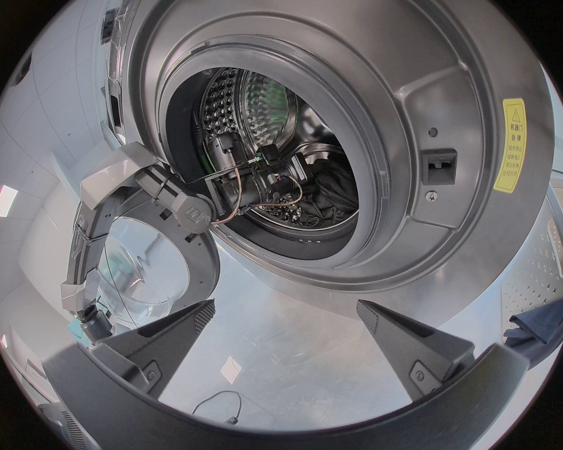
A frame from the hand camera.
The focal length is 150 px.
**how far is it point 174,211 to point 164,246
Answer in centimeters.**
18 centimetres

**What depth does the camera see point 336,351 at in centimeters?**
35 centimetres

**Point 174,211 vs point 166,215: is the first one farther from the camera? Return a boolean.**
false

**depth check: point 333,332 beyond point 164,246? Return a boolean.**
true

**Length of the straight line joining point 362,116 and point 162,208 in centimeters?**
36 centimetres

